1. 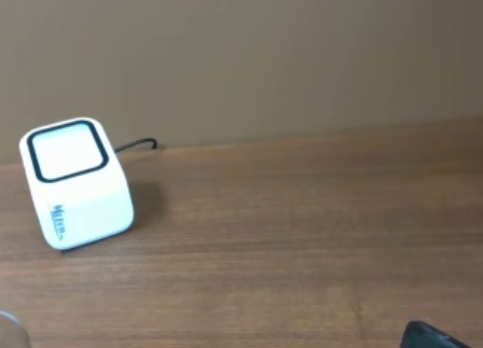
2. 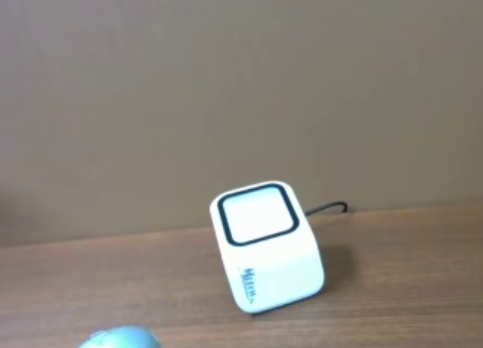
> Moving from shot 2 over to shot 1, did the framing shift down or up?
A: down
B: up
A
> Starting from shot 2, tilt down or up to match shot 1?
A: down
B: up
A
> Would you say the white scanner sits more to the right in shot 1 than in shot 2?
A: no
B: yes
A
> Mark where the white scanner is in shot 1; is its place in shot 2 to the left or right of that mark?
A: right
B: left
A
